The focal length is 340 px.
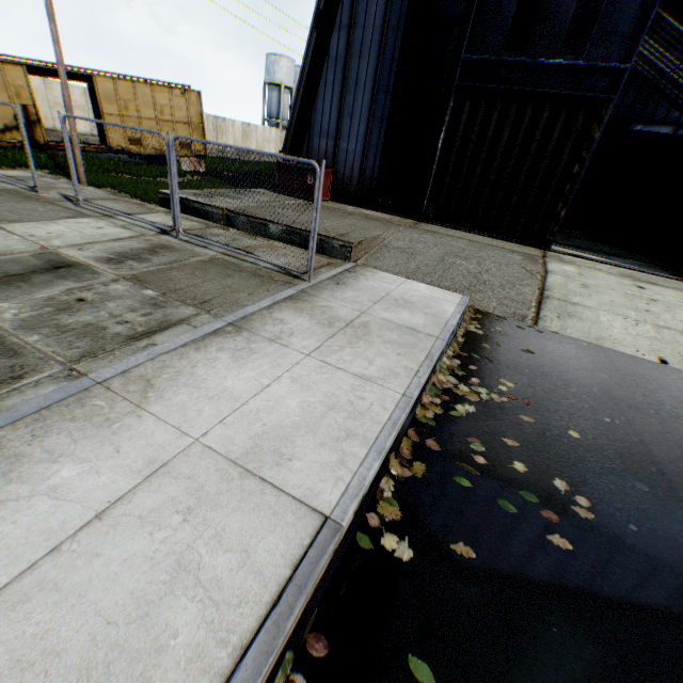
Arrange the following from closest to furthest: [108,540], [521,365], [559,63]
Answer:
[108,540], [521,365], [559,63]

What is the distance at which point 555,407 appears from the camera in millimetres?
4680

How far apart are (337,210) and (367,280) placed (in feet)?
19.7

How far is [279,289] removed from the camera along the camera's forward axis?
635cm

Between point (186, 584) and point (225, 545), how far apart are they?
0.96ft

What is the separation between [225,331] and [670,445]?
19.5 feet

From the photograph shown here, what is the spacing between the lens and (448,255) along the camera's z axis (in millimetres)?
9195

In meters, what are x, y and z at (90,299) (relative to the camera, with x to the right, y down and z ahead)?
(-3.64, -0.61, 4.95)

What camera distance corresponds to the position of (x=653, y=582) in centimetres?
271

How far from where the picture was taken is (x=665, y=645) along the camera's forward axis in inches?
92.0

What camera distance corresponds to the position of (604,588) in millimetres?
2611

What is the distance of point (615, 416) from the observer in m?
4.70

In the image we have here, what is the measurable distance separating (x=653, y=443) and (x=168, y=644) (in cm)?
546

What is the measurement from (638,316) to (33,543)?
1017cm

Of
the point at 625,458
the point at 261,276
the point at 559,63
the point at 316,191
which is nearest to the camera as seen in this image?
the point at 625,458

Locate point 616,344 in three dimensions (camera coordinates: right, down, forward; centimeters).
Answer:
(554, 5, 689)

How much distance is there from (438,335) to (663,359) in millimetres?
4744

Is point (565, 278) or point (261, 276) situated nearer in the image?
point (261, 276)

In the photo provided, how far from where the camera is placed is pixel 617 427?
4480 millimetres

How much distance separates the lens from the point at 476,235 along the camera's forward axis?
40.6ft

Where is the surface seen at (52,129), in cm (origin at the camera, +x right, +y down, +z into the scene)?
(-1942, -1425, 2297)

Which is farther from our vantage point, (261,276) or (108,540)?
(261,276)

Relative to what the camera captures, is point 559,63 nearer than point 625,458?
No
